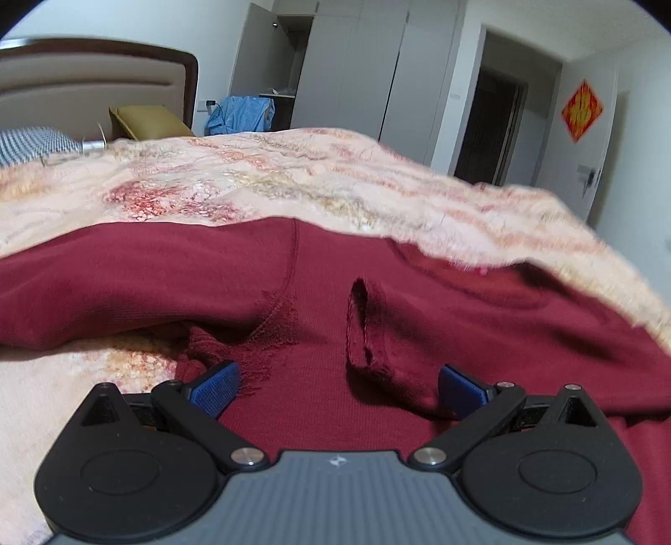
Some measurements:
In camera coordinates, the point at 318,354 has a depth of 15.5 centimeters.
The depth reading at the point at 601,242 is 69.0 centimeters.
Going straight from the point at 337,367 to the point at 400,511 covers 10.2 centimeters.
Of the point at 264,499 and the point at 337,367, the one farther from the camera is the point at 337,367.
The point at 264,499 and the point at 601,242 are 105.2 centimeters apart.
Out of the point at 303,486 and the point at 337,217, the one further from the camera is the point at 337,217.
